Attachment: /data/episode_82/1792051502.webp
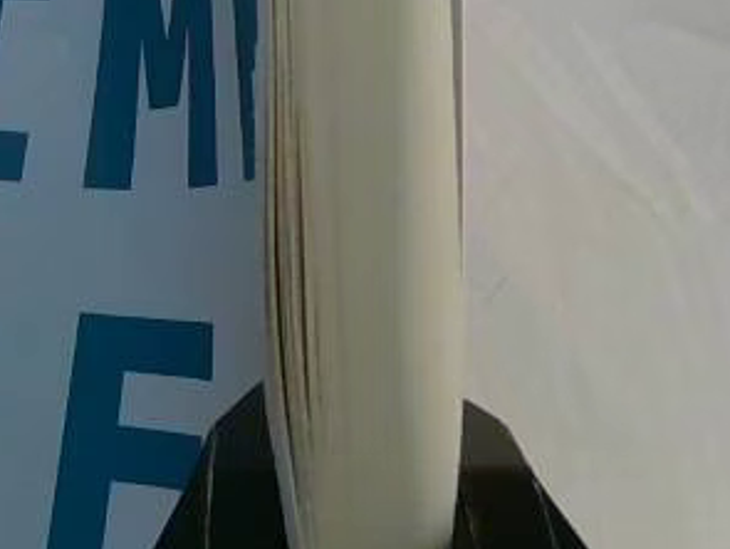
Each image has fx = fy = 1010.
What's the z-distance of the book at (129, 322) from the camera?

5.8 inches

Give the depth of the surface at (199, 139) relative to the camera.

5.7 inches

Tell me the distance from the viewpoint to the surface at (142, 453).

5.9 inches

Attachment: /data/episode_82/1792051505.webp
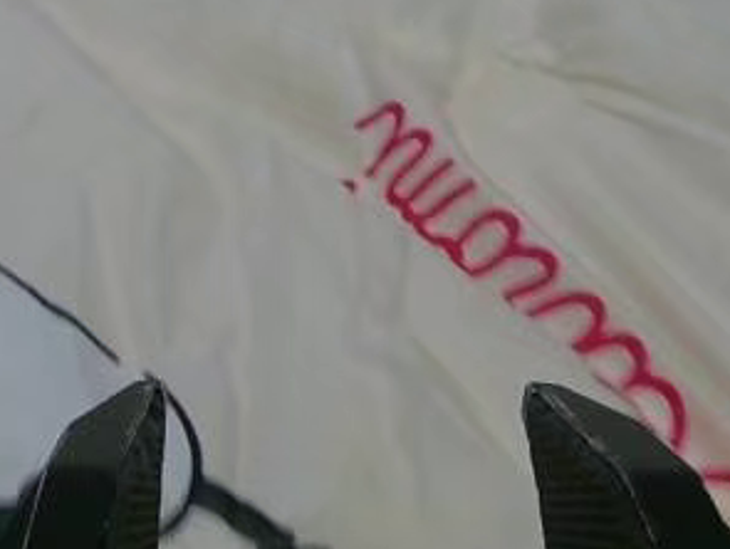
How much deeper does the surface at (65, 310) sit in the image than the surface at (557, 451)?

4.5 inches

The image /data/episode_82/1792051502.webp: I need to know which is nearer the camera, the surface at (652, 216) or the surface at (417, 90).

The surface at (417, 90)

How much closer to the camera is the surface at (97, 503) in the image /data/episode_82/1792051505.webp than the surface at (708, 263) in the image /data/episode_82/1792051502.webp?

7.1 inches

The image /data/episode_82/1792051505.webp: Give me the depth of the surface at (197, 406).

8.5 inches

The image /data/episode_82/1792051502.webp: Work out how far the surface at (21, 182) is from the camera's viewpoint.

6.4 inches

